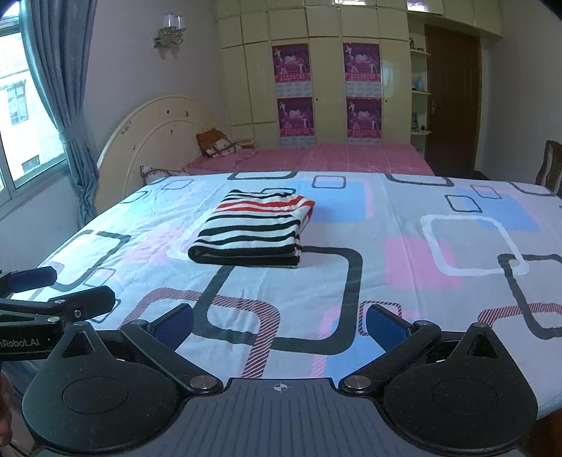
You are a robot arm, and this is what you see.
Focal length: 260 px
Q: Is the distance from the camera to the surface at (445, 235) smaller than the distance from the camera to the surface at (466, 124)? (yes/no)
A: yes
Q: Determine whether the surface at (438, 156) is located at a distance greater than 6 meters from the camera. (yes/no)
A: no
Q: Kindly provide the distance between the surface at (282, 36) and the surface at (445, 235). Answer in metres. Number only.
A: 2.70
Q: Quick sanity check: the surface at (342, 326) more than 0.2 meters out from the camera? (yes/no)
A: yes
